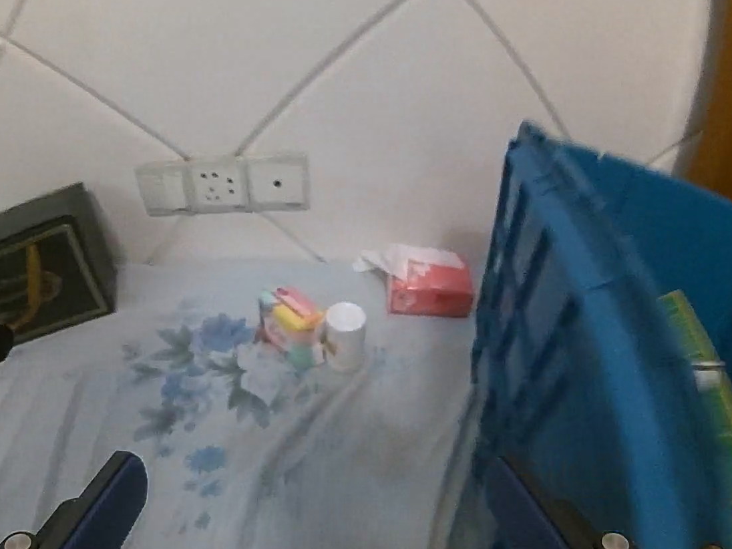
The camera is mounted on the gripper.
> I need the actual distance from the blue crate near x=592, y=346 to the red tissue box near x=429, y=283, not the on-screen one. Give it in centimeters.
about 39.0 centimeters
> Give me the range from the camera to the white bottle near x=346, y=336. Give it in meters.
about 0.444 meters
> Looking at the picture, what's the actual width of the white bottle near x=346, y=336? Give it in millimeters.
about 47 millimeters
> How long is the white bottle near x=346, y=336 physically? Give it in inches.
about 3.2 inches
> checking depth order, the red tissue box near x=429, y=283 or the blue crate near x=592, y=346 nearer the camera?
the blue crate
